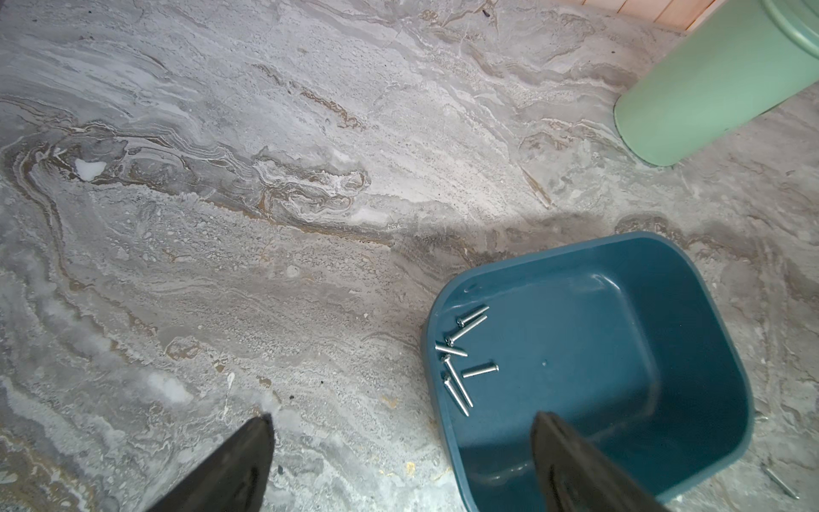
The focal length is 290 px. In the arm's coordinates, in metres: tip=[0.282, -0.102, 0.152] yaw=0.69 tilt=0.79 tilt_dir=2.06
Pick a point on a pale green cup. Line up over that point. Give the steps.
Pale green cup: pixel (709, 88)
Spot straight below the gripper: (369, 385)
Offset right in the image ~ 0.308 m
Offset up in the image ~ 0.245 m
Image right, in the arm's axes = (cos(yaw), sin(yaw)) = (cos(0.69), sin(0.69)) = (0.771, 0.637)
Image up, in the arm's axes = (-sin(yaw), cos(yaw)) = (-0.637, 0.771)
Move = offset right * image right + offset up * image up = 0.308 * (0.771, 0.637) + 0.245 * (-0.637, 0.771) = (0.081, 0.385) m
Goal = tip + move = (0.282, -0.102) + (0.081, 0.385) = (0.363, 0.283) m
Length of the move = sqrt(0.081**2 + 0.385**2) = 0.393 m
Already lined up (within 0.02 m)? 0.393 >= 0.02, so no
